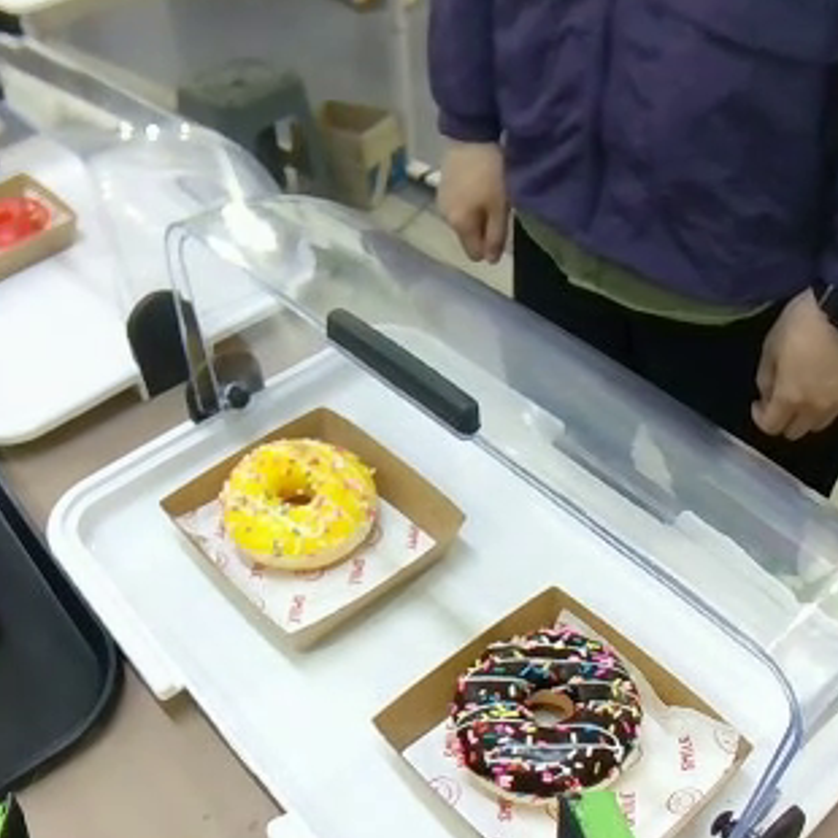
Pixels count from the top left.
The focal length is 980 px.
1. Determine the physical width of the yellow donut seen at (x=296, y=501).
0.091 m.
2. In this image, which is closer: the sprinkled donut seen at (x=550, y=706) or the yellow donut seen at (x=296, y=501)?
The sprinkled donut.
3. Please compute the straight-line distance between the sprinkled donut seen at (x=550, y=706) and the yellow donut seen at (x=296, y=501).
0.208 m.
